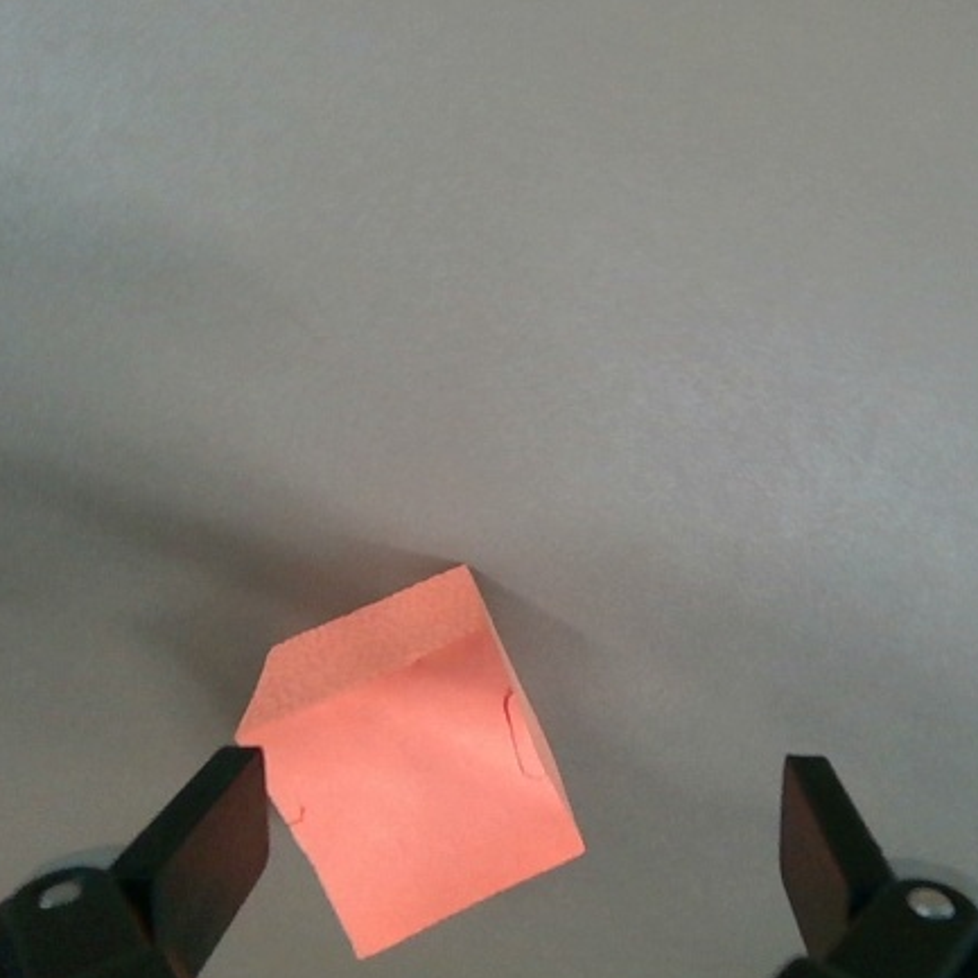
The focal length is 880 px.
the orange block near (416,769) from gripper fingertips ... 0.039 m
